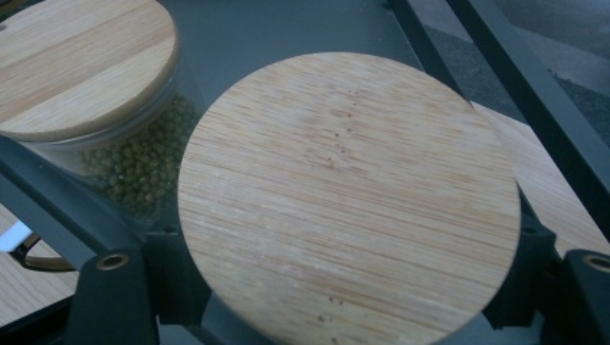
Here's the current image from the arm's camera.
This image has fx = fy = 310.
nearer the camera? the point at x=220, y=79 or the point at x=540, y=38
The point at x=220, y=79
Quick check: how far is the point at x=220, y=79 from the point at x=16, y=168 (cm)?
12 centimetres
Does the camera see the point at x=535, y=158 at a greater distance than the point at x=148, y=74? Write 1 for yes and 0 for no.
1
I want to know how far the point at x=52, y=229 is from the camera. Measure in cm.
14 centimetres
